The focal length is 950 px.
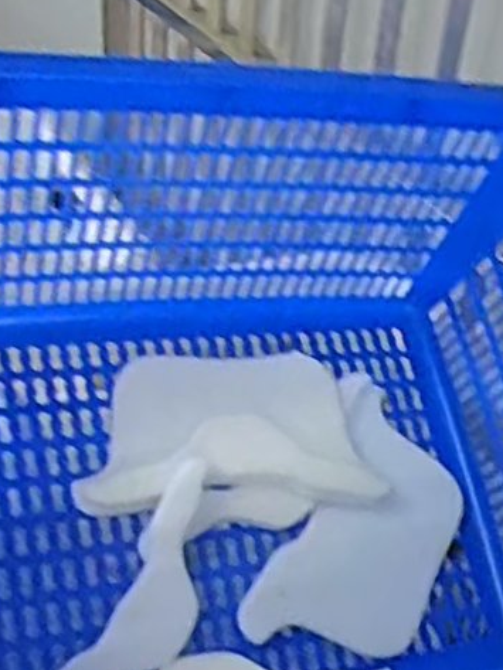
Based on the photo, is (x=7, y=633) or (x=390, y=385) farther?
(x=390, y=385)

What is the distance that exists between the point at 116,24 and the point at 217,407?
100.8cm

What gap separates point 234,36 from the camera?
4.065ft

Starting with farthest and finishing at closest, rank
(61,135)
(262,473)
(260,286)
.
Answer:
1. (260,286)
2. (262,473)
3. (61,135)

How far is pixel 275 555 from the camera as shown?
2.315 ft

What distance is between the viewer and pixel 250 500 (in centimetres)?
72.6

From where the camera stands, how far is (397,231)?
0.79 m

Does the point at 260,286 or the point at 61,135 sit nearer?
the point at 61,135

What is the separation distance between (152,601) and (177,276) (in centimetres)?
26.0

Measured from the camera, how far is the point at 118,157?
0.65m

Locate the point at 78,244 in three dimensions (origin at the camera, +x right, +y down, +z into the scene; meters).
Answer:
(-0.126, -0.065, 0.713)

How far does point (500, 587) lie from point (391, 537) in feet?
0.33

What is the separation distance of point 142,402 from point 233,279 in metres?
0.13

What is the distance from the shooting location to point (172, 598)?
65.9 cm

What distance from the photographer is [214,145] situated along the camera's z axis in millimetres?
656

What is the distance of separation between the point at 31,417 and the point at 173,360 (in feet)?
0.40

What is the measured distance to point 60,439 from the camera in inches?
28.40

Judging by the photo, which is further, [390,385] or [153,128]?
[390,385]

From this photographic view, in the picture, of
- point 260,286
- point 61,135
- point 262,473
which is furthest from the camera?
point 260,286

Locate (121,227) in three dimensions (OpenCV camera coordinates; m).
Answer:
(-0.095, -0.077, 0.712)

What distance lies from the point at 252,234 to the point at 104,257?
0.12 meters

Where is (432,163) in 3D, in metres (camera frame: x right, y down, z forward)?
(0.134, -0.125, 0.722)

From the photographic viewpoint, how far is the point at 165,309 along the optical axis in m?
0.79
